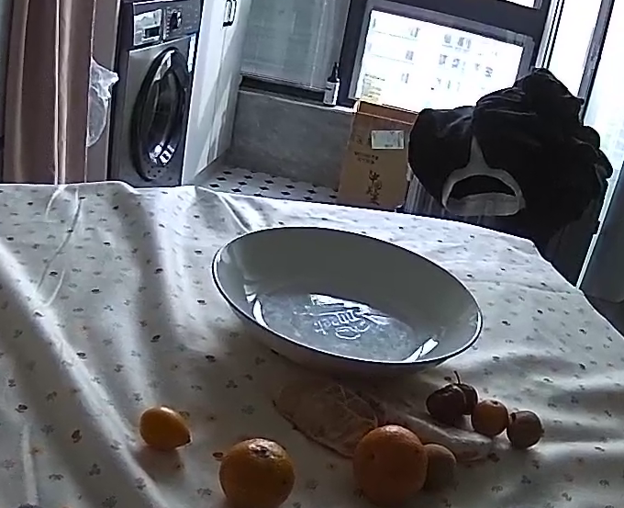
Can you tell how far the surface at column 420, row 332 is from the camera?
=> 0.528 m.
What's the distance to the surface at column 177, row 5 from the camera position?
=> 2.043 m.
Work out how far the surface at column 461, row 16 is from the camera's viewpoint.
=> 2.862 m.
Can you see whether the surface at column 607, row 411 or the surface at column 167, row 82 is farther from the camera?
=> The surface at column 167, row 82.
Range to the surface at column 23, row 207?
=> 0.632 m.
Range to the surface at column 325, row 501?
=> 0.354 m.
